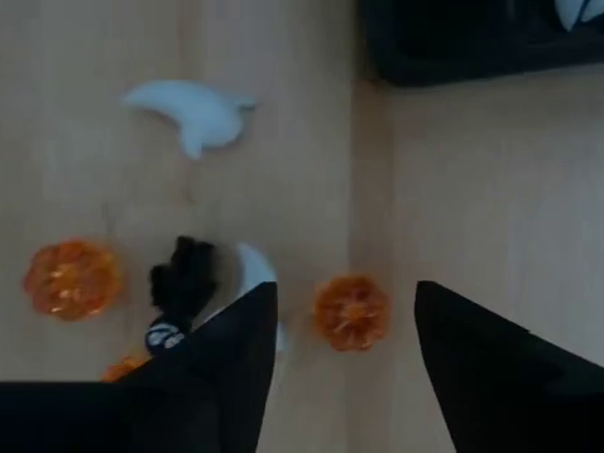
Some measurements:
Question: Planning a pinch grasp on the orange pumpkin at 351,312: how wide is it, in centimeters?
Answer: 2.3

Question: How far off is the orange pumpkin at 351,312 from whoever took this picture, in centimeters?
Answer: 12.4

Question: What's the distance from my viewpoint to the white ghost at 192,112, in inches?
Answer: 4.8

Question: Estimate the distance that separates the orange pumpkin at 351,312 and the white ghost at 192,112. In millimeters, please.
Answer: 76

